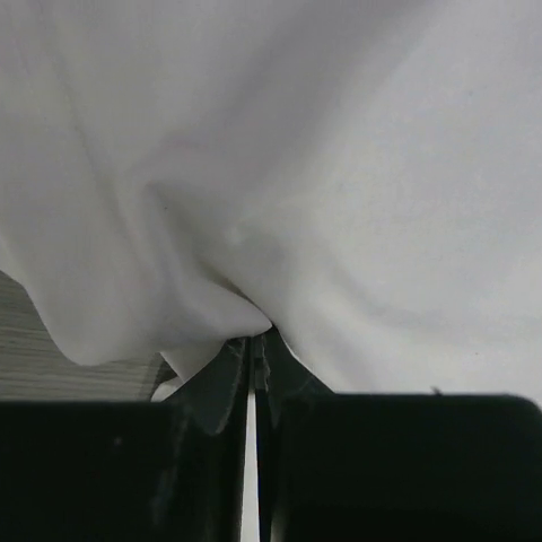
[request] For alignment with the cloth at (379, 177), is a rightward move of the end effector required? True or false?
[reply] true
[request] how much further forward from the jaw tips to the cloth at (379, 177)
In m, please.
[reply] 0.025 m or so.
